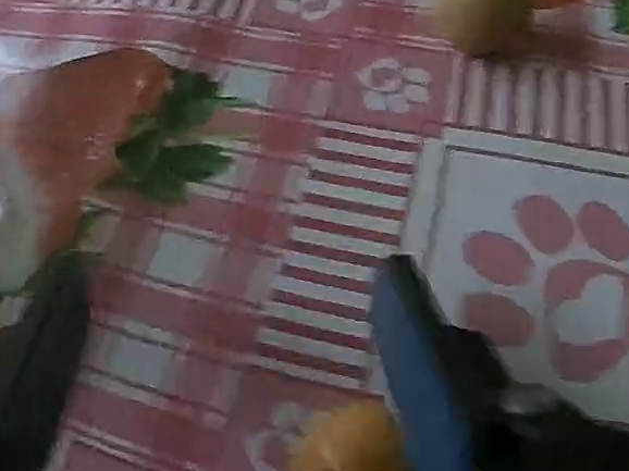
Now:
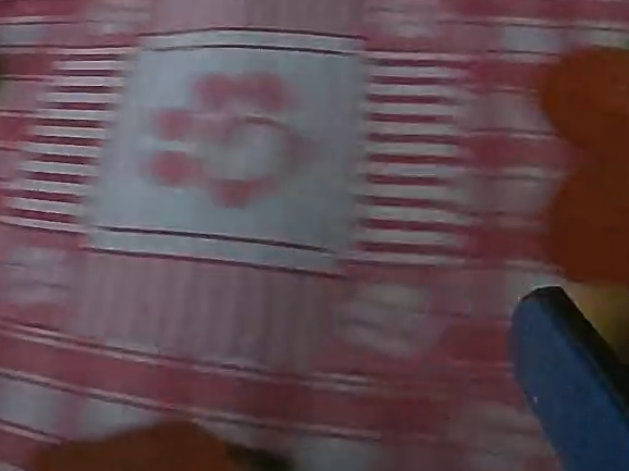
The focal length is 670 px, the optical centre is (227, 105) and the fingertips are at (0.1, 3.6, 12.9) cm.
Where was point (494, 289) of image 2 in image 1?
out of view
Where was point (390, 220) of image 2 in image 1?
out of view
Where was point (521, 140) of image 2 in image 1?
out of view
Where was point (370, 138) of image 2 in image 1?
out of view
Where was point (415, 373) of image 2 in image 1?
[324, 31]
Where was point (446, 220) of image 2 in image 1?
out of view
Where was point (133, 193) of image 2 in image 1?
out of view
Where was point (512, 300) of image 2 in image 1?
out of view
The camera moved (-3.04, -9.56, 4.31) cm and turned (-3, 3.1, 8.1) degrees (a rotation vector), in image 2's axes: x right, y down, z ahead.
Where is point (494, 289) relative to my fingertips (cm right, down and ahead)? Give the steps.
Same point in image 1: out of view, so can't triangulate
Depth ~ 14.9 cm
Right of the camera ~ 6.5 cm
Down from the camera ~ 4.5 cm
Offset = (right, down, depth) - fingertips = (6.5, 4.5, 14.9) - (0.1, 3.6, 12.9) = (6.4, 0.9, 2.0) cm
Would closing now pinch that exact spot? no
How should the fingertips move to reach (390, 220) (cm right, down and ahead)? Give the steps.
Same point in image 1: out of view, so can't triangulate
Depth ~ 16.5 cm
Right of the camera = (x - centre x) * depth / focal length = (390 - 227) * 16.5 / 670 = 4.0 cm
Down from the camera = (y - centre y) * depth / focal length = (220 - 105) * 16.5 / 670 = 2.8 cm
Offset = (right, down, depth) - fingertips = (4.0, 2.8, 16.5) - (0.1, 3.6, 12.9) = (3.9, -0.8, 3.6) cm
Would closing now pinch that exact spot? no
